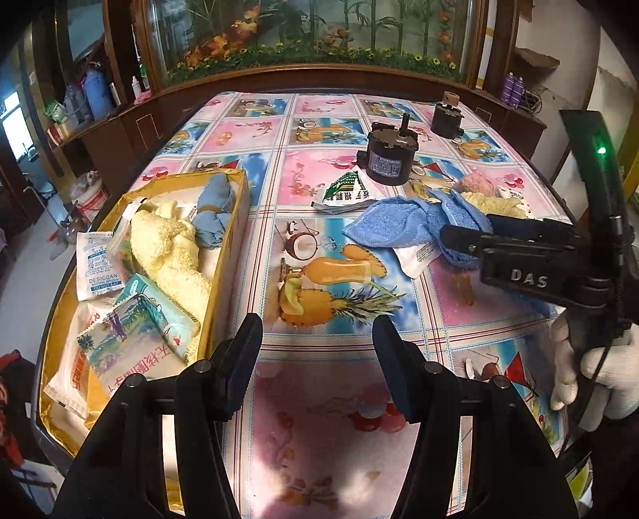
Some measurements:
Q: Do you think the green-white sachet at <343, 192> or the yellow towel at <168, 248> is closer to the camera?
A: The yellow towel.
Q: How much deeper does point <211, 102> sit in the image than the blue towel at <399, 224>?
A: 260mm.
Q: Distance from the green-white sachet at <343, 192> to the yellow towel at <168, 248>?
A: 174mm.
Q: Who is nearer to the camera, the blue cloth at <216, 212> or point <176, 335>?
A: Point <176, 335>.
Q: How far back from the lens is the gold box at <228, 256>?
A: 179mm.
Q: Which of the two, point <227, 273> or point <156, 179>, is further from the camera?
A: Point <156, 179>.
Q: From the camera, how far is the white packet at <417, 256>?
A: 212mm.
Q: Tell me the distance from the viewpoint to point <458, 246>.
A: 159mm.
